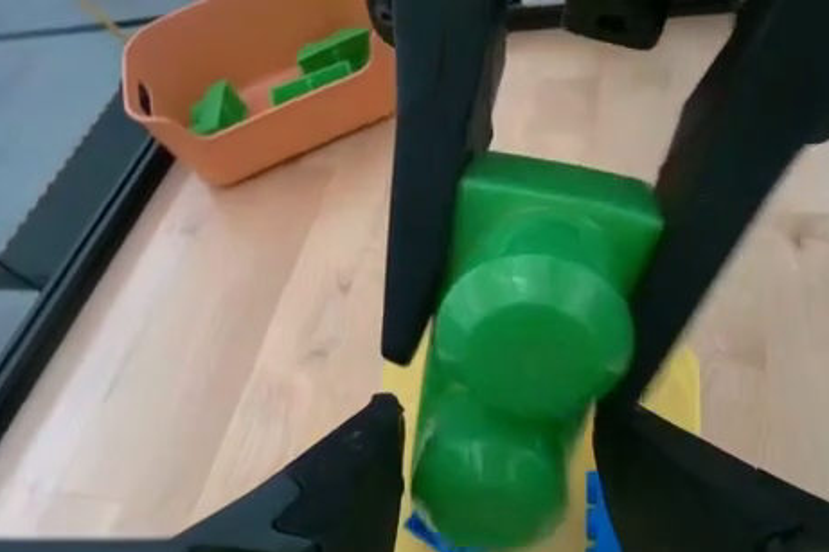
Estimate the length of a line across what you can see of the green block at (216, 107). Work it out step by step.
True size ≈ 4.2 cm
Opposite edges: (191, 120), (238, 97)
Size in pixels = √((238 - 191)² + (120 - 97)²) = 52 px
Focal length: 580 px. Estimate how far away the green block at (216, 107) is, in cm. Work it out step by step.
Depth = focal length · true size / size in pixels = 580 · 4.2 / 52 = 46.8 cm
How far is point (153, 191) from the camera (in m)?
0.47
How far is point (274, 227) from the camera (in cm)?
41.6
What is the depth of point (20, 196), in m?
2.18
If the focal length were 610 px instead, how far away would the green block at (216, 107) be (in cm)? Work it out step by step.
Depth = focal length · true size / size in pixels = 610 · 4.2 / 52 = 49.3 cm
